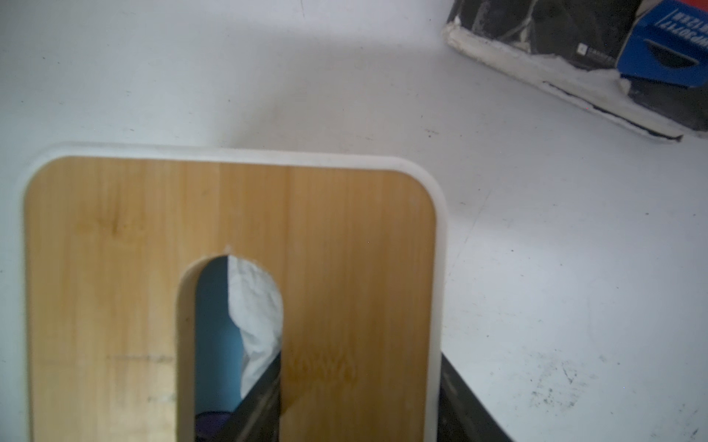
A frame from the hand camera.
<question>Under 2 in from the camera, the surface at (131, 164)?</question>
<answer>No.</answer>
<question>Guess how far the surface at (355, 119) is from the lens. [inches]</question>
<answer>~5.8 in.</answer>
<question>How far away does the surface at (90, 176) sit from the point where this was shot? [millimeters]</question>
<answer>~74 mm.</answer>
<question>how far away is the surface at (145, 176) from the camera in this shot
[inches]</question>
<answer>~2.9 in.</answer>
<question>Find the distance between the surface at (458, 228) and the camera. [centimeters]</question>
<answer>~15.8 cm.</answer>
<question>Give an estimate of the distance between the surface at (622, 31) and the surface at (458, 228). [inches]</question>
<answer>~4.8 in.</answer>
